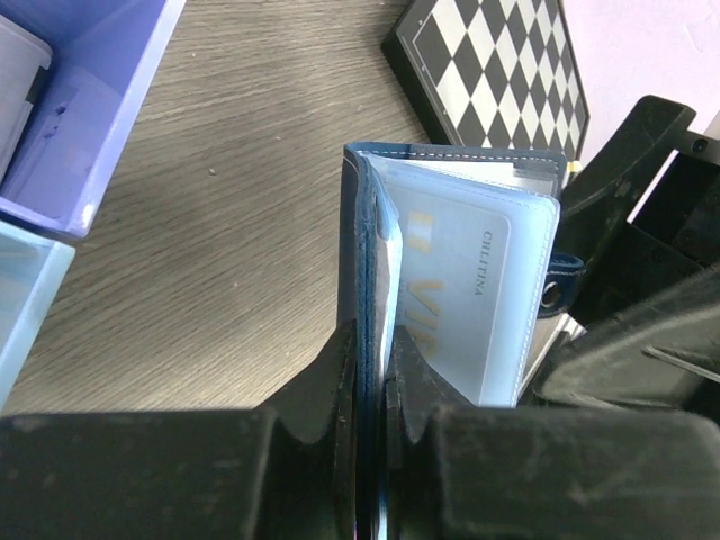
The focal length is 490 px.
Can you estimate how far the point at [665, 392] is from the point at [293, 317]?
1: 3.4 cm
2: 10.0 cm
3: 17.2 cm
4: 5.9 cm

3

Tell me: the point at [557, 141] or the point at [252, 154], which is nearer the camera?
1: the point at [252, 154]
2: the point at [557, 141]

1

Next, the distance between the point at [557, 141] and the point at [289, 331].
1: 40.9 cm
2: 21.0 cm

1

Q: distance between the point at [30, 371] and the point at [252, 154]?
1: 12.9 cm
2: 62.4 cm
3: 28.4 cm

1

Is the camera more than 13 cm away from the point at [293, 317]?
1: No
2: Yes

2

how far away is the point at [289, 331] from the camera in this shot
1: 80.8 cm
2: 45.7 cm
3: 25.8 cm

3

